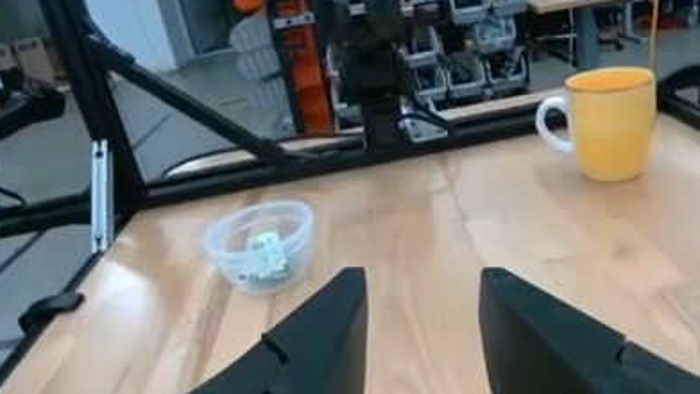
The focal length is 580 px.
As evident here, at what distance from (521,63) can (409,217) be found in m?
1.819

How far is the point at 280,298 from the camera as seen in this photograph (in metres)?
0.516

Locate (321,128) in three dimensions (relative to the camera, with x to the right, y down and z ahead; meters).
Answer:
(-0.133, -0.325, 2.732)

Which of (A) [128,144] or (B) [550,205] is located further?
(A) [128,144]

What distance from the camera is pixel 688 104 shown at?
2.265 ft

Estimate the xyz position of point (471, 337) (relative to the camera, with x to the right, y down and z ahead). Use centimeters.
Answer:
(8.7, 10.0, 41.2)

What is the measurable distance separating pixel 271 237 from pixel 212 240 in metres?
0.059

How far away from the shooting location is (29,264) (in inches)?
111.30

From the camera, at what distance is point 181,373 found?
1.462 ft

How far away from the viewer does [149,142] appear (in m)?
3.526

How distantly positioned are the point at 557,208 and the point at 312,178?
333 mm

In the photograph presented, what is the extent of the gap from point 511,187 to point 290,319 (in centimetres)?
57.1

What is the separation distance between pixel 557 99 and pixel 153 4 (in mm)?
5141

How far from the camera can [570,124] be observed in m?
0.585

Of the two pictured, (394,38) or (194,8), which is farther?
(194,8)

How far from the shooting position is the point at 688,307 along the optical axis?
393 millimetres

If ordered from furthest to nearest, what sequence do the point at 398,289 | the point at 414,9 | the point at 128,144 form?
the point at 414,9, the point at 128,144, the point at 398,289

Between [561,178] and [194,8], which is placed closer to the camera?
[561,178]

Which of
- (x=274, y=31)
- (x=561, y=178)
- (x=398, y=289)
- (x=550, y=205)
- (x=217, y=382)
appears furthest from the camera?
(x=274, y=31)

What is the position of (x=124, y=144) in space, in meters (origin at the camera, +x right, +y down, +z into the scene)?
(-0.293, -0.069, 0.757)

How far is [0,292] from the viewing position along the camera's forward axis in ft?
8.519

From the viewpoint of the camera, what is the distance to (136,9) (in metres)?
5.084

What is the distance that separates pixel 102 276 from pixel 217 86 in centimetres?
388.9
